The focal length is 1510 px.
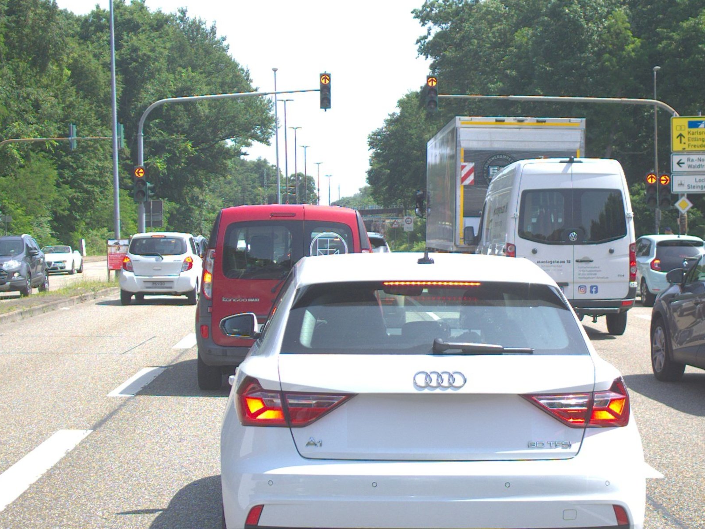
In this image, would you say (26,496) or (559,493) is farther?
(26,496)

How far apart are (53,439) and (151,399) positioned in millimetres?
2697

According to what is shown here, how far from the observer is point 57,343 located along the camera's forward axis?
2037 cm

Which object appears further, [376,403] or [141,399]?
[141,399]

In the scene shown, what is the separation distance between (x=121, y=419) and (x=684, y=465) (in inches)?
180

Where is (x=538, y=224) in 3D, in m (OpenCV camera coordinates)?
(2.78, -0.60, 22.59)

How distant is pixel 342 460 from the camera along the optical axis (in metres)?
5.72

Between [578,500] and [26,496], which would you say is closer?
[578,500]

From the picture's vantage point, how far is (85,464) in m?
9.91

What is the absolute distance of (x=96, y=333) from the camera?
22.3 metres

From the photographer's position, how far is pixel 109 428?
11.6 meters

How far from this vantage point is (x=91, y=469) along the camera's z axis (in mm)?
9709

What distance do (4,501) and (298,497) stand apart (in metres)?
3.33

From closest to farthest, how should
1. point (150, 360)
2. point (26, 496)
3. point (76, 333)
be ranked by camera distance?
1. point (26, 496)
2. point (150, 360)
3. point (76, 333)

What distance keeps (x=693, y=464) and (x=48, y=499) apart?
13.9 feet

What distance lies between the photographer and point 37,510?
827 centimetres

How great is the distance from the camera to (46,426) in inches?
461

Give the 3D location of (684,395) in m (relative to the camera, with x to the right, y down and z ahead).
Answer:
(3.17, 1.24, 14.42)

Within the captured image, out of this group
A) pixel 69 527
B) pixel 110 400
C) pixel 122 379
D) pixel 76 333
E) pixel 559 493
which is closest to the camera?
pixel 559 493

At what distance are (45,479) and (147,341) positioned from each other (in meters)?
11.5

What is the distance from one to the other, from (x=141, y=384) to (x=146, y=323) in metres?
9.64

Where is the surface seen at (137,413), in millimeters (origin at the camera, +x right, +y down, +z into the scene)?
(-1801, 1238, 12627)

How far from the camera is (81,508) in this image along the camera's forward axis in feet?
27.1
